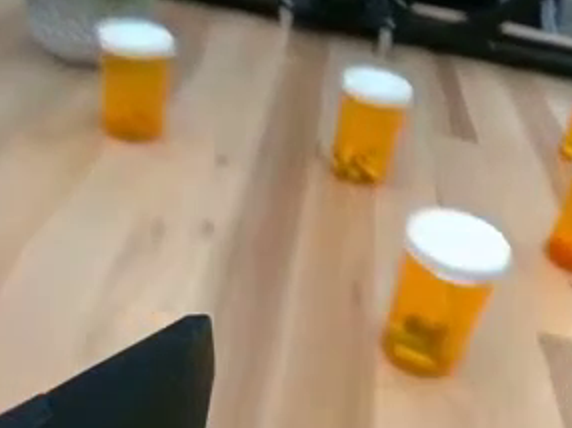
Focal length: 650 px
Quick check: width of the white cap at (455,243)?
4.6 cm
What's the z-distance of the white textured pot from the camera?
46.2 cm
